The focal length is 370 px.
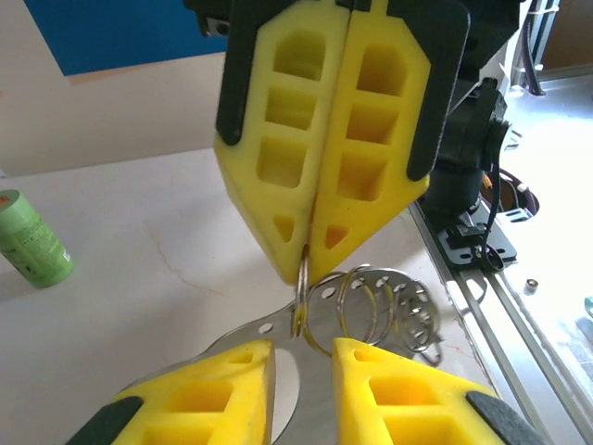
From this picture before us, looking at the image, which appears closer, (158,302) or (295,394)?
(295,394)

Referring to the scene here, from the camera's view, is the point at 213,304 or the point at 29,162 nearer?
the point at 213,304

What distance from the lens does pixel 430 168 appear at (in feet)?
0.276

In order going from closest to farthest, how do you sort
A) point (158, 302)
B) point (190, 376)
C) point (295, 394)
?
point (190, 376)
point (295, 394)
point (158, 302)

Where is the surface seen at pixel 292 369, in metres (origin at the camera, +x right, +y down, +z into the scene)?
(-0.004, 0.126, 0.311)

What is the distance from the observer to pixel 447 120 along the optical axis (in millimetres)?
333

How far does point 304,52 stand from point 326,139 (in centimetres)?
2.1

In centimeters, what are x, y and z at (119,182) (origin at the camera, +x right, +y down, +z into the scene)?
(-28.0, -6.3, 57.0)

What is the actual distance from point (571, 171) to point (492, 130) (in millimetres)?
218

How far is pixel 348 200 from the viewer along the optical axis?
85 mm

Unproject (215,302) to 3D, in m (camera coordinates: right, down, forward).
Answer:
(-0.084, 0.083, 0.373)

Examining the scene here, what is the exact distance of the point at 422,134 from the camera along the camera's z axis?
83mm

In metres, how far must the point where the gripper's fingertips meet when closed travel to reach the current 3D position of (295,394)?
0.227

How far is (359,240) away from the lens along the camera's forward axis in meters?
0.086

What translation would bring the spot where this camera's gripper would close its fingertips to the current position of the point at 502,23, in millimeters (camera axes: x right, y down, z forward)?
(60, -94, 15)

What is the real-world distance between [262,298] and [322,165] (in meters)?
0.303

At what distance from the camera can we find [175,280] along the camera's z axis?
15.83 inches

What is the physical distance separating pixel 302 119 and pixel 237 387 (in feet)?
0.194

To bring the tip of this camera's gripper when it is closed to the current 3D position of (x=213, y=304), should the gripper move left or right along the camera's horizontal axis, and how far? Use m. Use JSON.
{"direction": "left", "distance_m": 0.087}

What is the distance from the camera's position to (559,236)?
1.249ft

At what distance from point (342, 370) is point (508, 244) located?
14.38 inches

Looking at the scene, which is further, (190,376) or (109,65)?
(109,65)

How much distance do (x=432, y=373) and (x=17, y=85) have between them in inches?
30.72

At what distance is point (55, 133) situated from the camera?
0.668 metres

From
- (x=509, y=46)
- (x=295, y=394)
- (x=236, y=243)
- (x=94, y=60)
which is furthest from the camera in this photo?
(x=94, y=60)

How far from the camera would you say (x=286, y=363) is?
12.42 inches

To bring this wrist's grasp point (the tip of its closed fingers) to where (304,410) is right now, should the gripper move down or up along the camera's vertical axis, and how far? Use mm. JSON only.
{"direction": "down", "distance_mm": 111}
